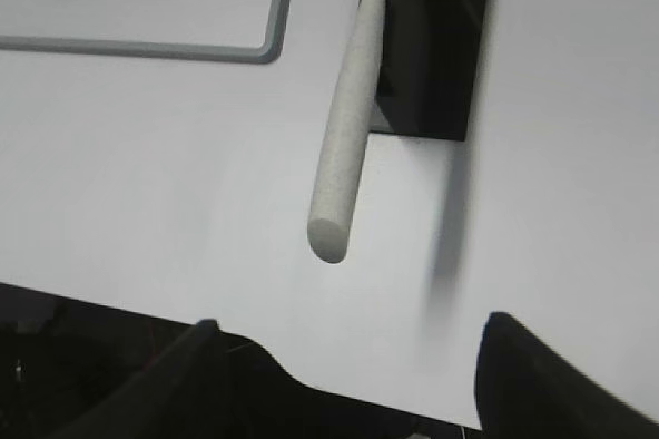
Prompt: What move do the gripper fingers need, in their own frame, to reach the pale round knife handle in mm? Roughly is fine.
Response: right 3, up 34, forward 147

